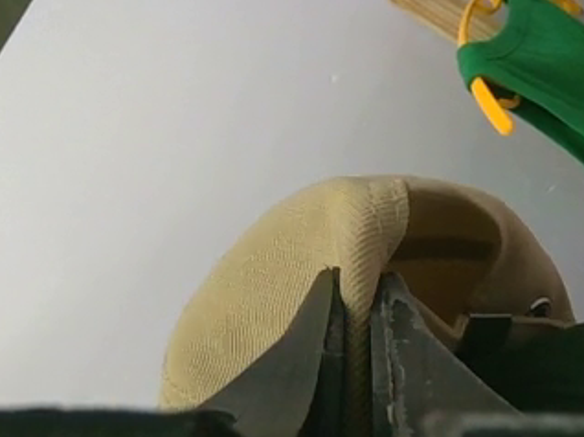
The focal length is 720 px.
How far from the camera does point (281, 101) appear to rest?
2.792 feet

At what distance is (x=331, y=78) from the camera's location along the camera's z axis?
33.63 inches

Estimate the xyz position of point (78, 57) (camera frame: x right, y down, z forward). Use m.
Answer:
(-0.243, -0.185, 0.844)

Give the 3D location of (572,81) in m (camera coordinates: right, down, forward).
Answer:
(0.258, -0.126, 0.636)

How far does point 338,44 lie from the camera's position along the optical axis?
0.85 meters

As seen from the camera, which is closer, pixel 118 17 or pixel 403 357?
pixel 403 357

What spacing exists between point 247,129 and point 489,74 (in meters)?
0.34

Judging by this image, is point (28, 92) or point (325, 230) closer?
point (325, 230)

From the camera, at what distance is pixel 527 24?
68.0 centimetres

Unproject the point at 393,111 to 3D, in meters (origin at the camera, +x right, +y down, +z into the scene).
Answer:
(0.124, -0.130, 0.857)

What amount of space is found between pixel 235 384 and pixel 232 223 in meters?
0.76

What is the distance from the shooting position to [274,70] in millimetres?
852

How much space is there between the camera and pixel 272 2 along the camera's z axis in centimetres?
85.4

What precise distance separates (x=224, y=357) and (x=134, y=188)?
2.292 feet

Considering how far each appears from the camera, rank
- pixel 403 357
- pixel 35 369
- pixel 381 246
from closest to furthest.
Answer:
pixel 403 357, pixel 381 246, pixel 35 369

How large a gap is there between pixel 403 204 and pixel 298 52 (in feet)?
2.40

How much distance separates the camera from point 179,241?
84.1 centimetres

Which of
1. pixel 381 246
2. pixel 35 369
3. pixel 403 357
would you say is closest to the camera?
pixel 403 357

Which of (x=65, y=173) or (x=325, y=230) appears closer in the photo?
(x=325, y=230)

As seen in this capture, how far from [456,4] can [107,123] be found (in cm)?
41.8

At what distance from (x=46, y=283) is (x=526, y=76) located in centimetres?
56.3

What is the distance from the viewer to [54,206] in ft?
2.75

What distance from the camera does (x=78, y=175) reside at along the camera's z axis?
83.9 centimetres
